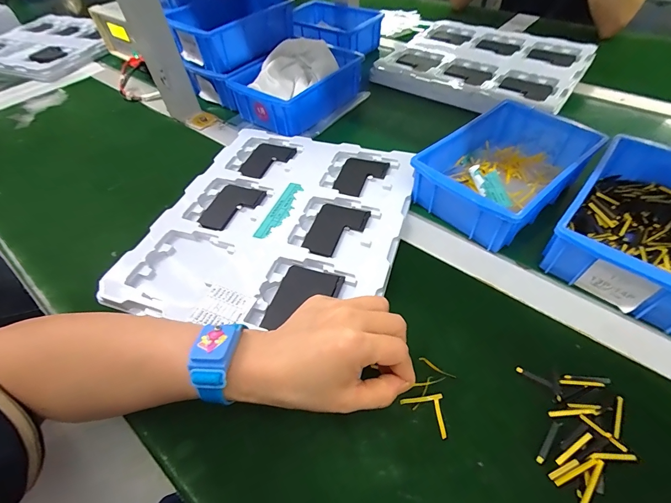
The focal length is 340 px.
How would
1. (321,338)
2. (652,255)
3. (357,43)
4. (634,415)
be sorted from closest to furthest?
(321,338)
(634,415)
(652,255)
(357,43)

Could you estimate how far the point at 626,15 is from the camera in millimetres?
674

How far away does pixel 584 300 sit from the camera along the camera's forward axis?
12.82 inches

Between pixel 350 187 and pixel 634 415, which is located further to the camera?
pixel 350 187

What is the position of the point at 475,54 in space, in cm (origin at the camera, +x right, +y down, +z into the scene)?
(27.0, -37.9, 64.6)

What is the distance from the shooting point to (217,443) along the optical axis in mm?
262

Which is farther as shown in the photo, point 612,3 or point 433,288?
point 612,3

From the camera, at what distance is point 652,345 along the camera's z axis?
11.42 inches

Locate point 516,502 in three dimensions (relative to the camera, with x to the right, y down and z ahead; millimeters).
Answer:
(124, 171, 229)

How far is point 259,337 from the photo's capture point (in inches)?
10.10

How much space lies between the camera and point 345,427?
263 millimetres

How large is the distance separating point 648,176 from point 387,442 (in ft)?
1.393

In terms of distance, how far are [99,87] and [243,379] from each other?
79.7 centimetres

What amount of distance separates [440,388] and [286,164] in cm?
34.6

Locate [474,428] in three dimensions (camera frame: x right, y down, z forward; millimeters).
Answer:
(106, 136, 258)

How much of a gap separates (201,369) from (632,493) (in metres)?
0.303

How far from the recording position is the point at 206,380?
0.736ft

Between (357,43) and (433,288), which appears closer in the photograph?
(433,288)

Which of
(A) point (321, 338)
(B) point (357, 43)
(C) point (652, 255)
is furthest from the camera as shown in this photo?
(B) point (357, 43)

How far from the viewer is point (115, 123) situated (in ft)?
2.019

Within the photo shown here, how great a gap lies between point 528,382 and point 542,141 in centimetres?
32.4

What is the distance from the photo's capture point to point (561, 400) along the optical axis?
0.264 m

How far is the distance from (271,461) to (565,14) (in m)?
1.160
